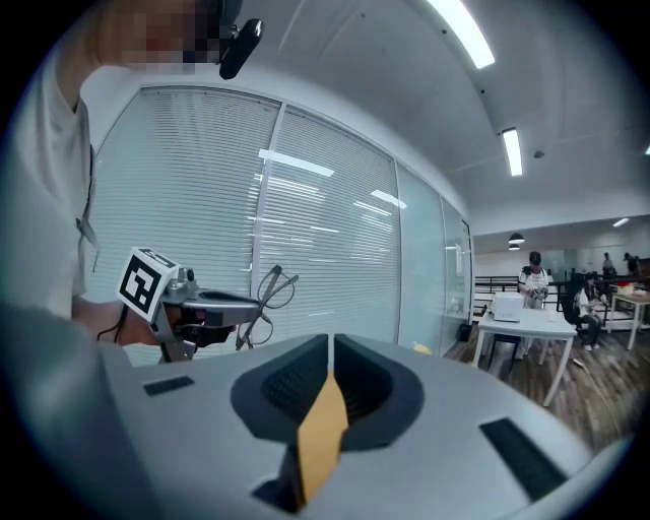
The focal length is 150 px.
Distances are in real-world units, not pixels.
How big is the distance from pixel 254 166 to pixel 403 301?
4.808 ft

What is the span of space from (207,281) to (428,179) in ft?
7.963

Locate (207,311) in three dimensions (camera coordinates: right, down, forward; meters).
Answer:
(-0.151, 0.066, 0.155)

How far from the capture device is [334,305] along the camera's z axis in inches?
35.17

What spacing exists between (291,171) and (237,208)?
375mm

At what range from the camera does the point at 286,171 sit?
2.555 feet

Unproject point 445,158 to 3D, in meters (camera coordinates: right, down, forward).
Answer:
(2.116, -1.826, 2.115)

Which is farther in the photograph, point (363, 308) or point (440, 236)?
point (440, 236)

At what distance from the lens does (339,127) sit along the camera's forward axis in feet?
3.186

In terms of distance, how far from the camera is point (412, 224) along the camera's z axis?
54.30 inches

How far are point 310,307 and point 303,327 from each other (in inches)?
4.65

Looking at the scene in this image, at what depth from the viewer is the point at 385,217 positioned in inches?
46.17

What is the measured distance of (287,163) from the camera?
2.564 feet

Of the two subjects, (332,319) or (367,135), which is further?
(367,135)

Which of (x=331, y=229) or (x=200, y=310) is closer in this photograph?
(x=200, y=310)

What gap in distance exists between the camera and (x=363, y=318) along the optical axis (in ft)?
3.300

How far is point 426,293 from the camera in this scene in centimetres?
148.7

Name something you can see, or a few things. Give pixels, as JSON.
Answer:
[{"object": "glasses", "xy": [267, 291]}]
